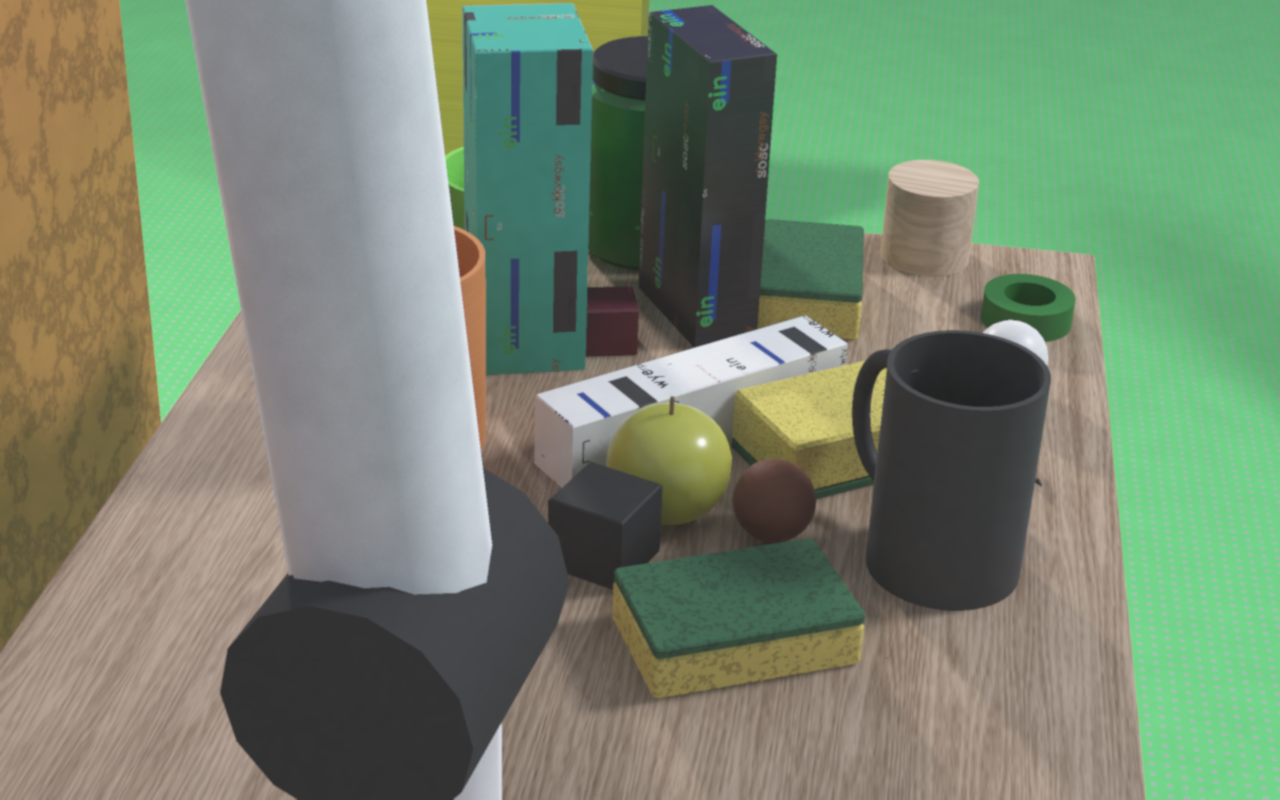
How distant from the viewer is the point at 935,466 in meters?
0.951

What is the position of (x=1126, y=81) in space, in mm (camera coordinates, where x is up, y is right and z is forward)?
(623, 952, 3940)

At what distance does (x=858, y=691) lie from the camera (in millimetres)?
932

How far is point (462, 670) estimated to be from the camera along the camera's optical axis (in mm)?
653

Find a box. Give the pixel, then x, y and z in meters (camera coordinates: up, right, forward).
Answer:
[705, 171], at (0.131, 0.037, 1.150)

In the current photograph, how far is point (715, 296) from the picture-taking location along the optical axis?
119.6 cm

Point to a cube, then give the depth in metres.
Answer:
(611, 321), 1.185 metres

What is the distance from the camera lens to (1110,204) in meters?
3.435

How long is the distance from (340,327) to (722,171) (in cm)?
57.3

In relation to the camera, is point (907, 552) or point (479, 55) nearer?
point (907, 552)

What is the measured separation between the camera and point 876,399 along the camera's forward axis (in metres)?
1.091

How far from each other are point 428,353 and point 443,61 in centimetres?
242.0

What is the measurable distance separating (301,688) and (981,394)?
45.7 cm

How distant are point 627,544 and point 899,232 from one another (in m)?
0.402

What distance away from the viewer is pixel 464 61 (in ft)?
3.740

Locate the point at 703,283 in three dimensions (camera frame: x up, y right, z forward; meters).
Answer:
(0.069, 0.037, 1.188)

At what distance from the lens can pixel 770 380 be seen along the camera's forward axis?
111.0cm

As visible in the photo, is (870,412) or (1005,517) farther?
(870,412)

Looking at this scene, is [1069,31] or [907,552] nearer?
[907,552]
